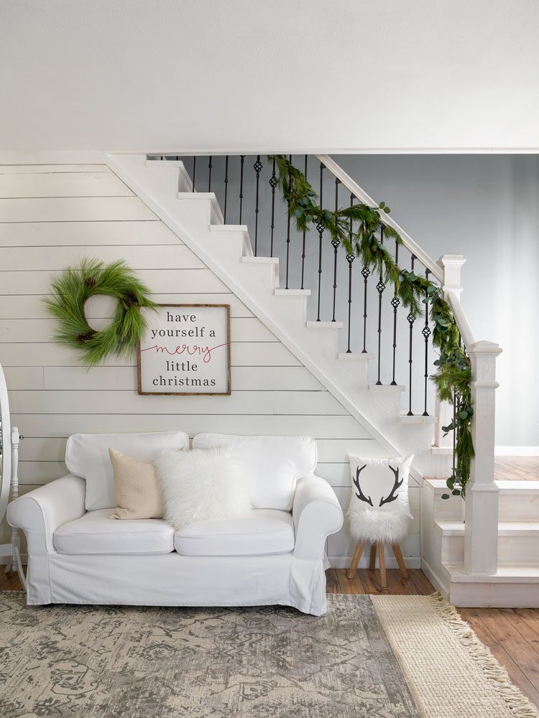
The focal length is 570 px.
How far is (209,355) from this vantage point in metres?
3.69

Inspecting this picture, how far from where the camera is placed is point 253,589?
2.91 metres

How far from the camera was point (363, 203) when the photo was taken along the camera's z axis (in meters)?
3.73

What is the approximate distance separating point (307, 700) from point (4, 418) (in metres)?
2.26

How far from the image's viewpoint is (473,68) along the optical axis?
8.29 feet

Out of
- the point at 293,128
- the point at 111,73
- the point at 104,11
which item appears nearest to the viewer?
the point at 104,11

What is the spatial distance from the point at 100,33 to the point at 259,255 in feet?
8.52

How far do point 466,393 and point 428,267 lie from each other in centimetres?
94

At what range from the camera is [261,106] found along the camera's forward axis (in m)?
2.98

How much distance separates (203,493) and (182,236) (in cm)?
165

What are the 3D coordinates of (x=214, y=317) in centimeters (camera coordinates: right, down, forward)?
(-35, -27, 369)

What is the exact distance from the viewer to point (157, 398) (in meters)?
3.72

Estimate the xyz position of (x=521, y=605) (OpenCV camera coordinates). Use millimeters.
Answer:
(1312, 1286, 2984)

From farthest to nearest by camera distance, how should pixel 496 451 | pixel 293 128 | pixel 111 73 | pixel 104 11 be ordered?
pixel 496 451 > pixel 293 128 > pixel 111 73 > pixel 104 11

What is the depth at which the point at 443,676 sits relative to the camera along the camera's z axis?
7.62 ft

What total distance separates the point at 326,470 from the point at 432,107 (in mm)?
2200

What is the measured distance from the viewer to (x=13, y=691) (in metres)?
2.20

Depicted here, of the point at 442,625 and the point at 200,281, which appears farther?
the point at 200,281

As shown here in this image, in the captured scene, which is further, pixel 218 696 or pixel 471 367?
pixel 471 367

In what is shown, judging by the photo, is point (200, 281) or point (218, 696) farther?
point (200, 281)

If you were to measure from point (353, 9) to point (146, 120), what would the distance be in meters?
1.46

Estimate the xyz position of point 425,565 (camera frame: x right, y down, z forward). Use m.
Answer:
(0.96, 1.28, 3.55)

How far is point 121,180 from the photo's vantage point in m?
3.69
